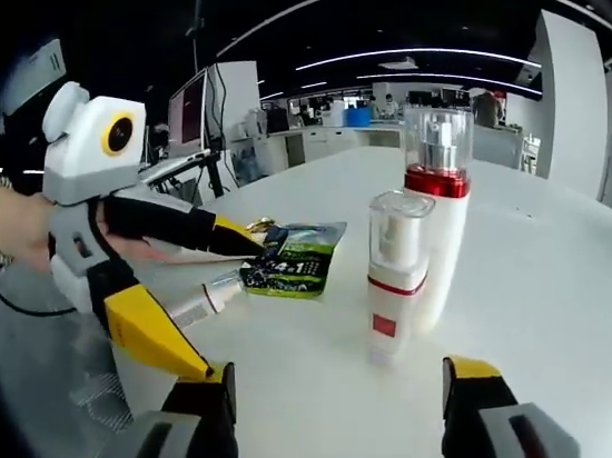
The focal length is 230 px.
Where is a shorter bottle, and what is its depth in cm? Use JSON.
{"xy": [398, 213], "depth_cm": 9.8}
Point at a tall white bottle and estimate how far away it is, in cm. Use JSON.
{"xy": [437, 133], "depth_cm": 10.5}
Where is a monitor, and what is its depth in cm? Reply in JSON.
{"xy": [186, 111], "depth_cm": 48.6}
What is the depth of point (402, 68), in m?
3.817
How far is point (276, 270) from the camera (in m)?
0.265
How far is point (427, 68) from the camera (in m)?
3.648
